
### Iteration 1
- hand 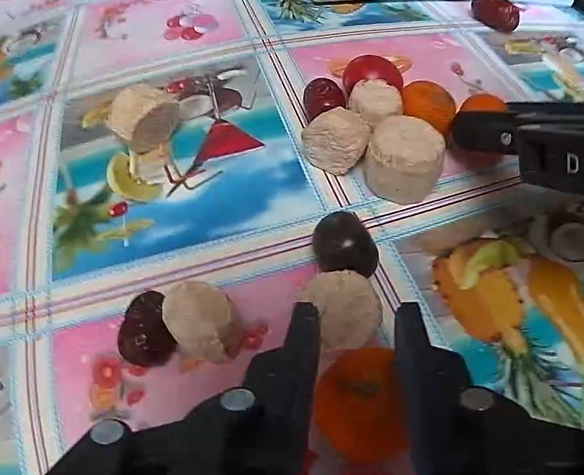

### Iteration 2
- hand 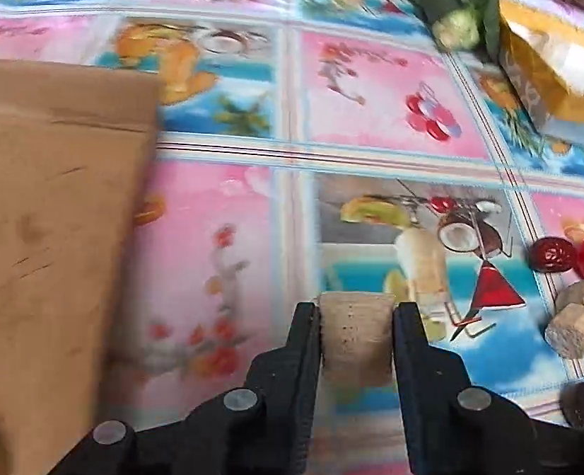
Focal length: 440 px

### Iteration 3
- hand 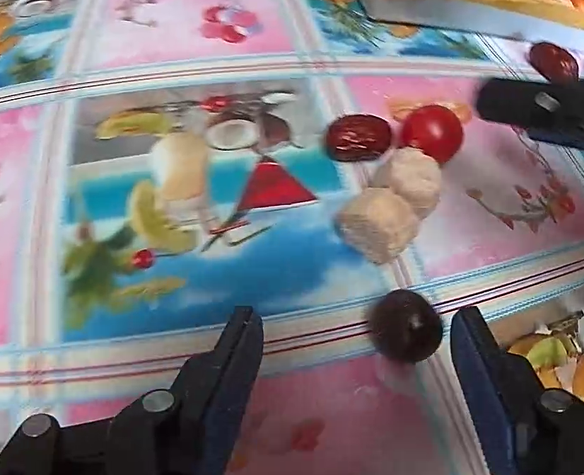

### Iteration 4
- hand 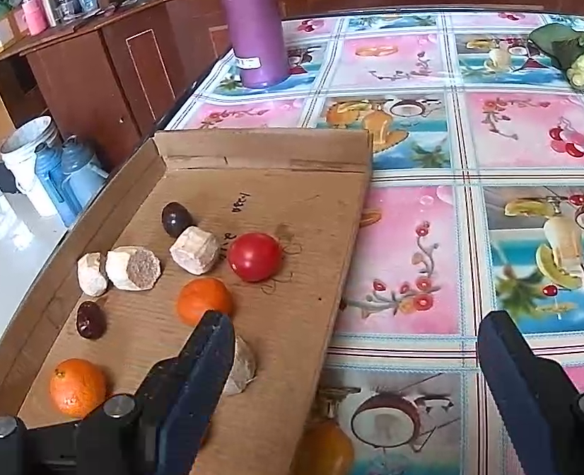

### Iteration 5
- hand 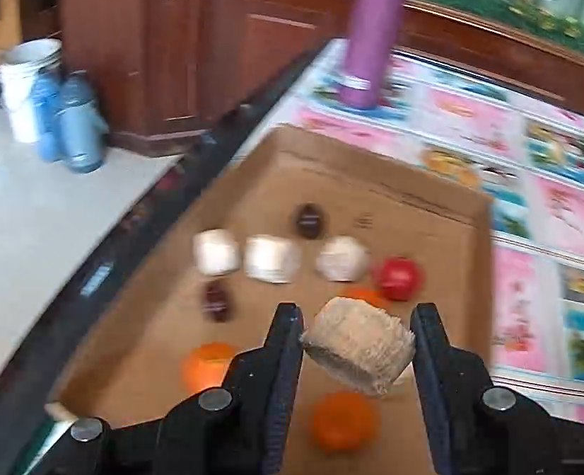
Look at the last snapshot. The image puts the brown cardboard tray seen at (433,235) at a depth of 35.2 centimeters.
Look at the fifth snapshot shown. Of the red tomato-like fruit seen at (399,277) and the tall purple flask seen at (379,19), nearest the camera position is the red tomato-like fruit.
